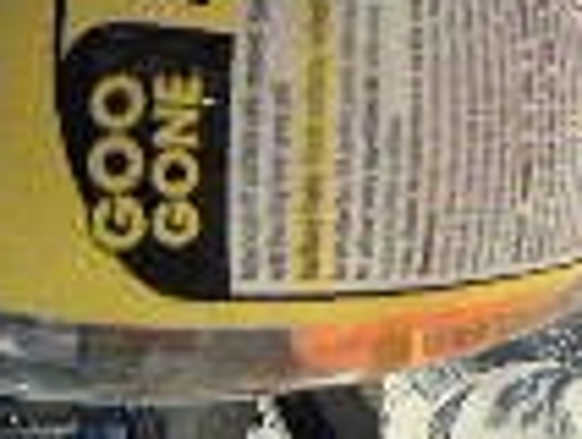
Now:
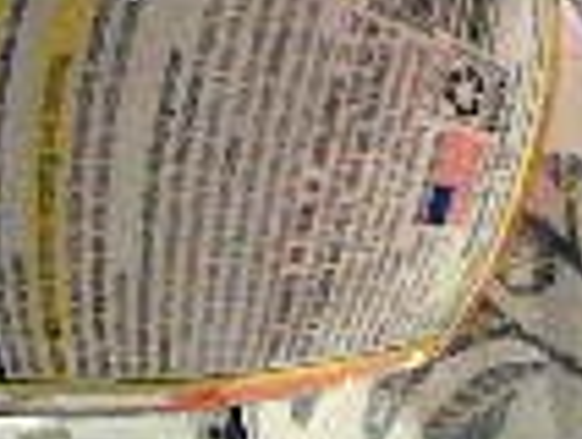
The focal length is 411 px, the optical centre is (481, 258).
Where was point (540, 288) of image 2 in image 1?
out of view
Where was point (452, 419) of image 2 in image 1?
out of view
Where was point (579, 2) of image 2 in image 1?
out of view
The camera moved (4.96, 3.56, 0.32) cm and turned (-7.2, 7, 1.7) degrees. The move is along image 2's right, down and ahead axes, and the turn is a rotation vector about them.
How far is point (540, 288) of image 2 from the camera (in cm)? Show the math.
Match in image 1: out of view, so can't triangulate
Depth ≈ 8.4 cm
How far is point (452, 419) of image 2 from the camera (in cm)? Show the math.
Match in image 1: out of view, so can't triangulate
Depth ≈ 9.7 cm
